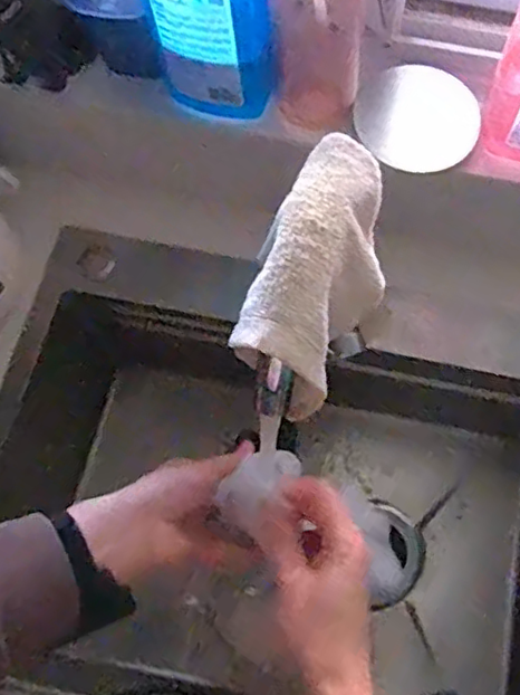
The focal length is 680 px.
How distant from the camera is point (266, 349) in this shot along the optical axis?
356 mm

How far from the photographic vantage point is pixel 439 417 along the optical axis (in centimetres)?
82.6

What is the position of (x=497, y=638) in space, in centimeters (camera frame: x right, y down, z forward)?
(27.0, 32.8, 76.6)

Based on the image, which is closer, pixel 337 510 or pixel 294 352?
pixel 294 352

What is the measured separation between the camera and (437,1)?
0.616m

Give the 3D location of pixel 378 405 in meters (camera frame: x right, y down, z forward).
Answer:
(0.149, 0.071, 0.838)

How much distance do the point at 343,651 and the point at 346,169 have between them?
297 mm

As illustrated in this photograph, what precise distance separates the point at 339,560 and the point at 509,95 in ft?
1.224

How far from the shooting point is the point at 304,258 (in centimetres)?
35.7

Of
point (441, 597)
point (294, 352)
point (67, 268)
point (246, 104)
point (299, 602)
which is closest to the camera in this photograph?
point (294, 352)

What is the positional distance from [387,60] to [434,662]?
657 millimetres

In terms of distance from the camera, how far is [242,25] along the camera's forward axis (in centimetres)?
53.3

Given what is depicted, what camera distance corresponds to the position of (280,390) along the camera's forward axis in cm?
39.8

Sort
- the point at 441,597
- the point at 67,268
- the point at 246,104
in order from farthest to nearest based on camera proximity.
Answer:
the point at 441,597 → the point at 67,268 → the point at 246,104

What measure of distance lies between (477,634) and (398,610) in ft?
0.302

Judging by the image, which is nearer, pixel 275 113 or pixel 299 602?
pixel 299 602

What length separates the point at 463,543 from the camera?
80.7cm

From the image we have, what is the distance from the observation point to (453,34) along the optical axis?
594mm

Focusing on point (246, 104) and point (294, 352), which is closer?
point (294, 352)

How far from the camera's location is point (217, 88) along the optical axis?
57.2 centimetres

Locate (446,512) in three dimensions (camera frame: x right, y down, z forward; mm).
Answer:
(229, 199, 820)

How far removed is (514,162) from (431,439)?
375 mm

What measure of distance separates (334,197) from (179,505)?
0.815 feet
